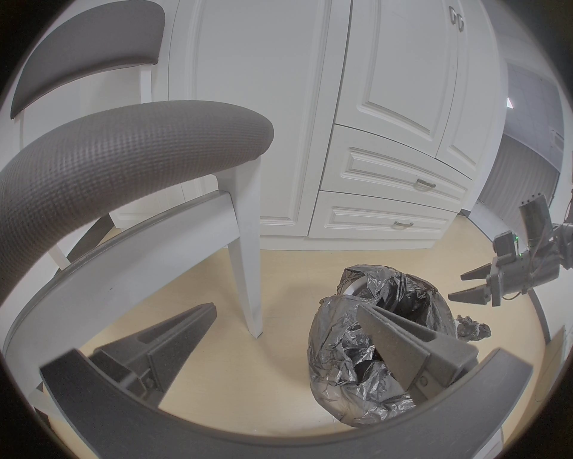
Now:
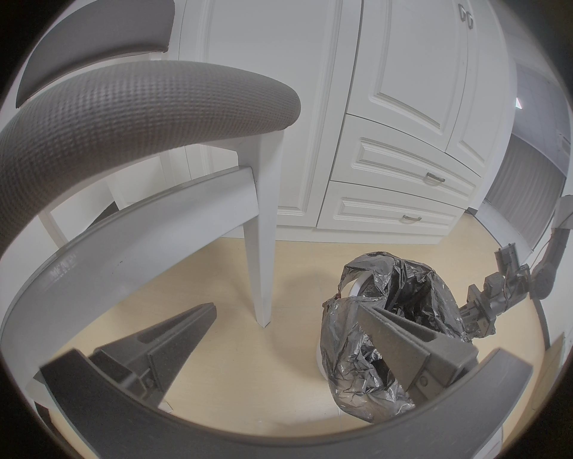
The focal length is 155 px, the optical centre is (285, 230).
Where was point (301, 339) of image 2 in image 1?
[294, 348]
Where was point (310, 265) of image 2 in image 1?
[302, 274]
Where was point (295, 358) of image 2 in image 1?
[288, 367]
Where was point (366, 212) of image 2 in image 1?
[357, 220]
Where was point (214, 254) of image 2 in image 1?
[207, 265]
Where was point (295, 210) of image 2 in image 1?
[286, 220]
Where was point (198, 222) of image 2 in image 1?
[179, 250]
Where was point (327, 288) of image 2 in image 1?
[319, 297]
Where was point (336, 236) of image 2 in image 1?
[328, 244]
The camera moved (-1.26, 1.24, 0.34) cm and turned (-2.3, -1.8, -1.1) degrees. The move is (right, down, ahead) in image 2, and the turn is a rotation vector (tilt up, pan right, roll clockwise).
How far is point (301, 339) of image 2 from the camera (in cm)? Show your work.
In image 1: (294, 348)
Lens distortion: too large to triangulate
Depth ~ 33.8 cm
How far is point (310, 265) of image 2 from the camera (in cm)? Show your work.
In image 1: (302, 274)
Lens distortion: small
Without the rotation = (302, 274) rotated by (2.3, 1.8, 1.1) degrees = (306, 268)
Disparity in x = 306 - 310 = -4 px, too small to triangulate
Depth ~ 51.9 cm
